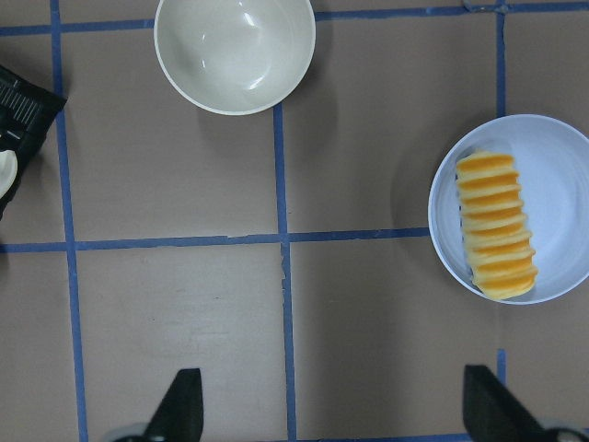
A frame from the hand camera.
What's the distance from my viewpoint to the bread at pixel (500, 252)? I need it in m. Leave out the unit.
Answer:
0.426
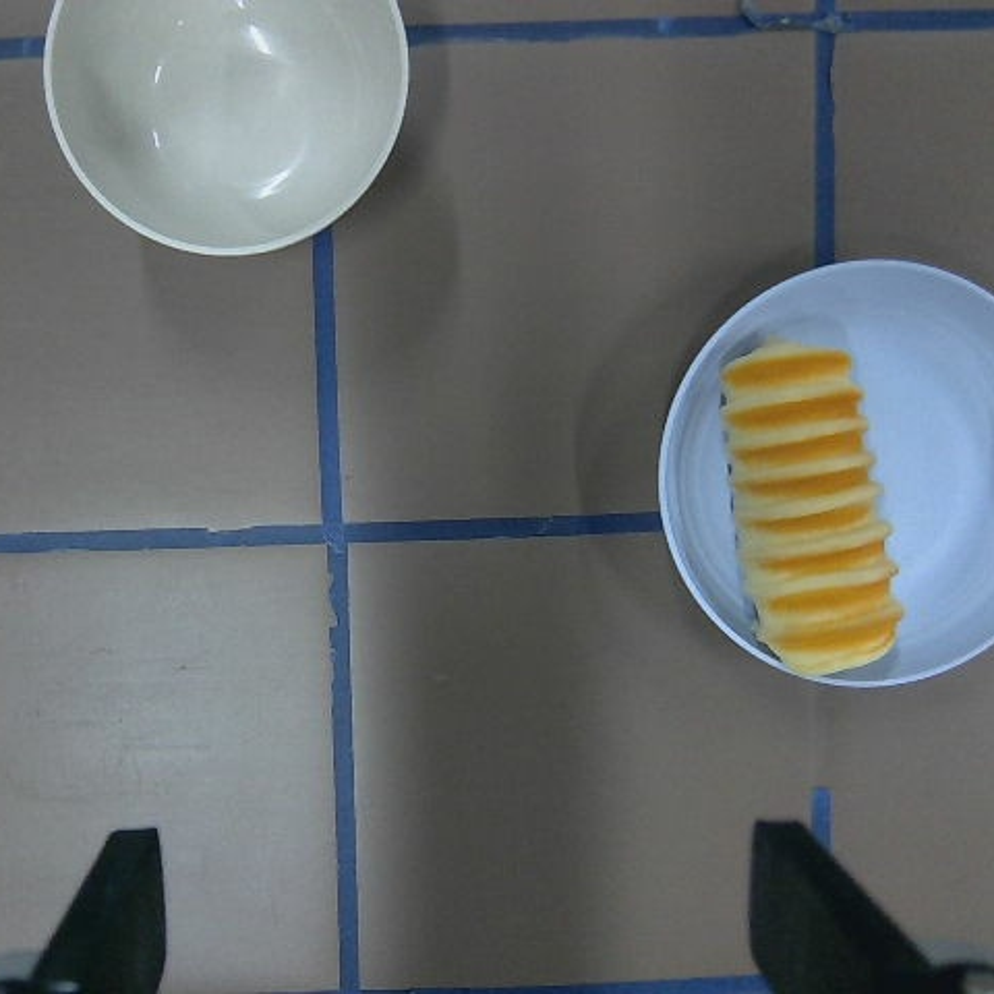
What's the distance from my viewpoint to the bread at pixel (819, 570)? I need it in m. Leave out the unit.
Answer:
0.426
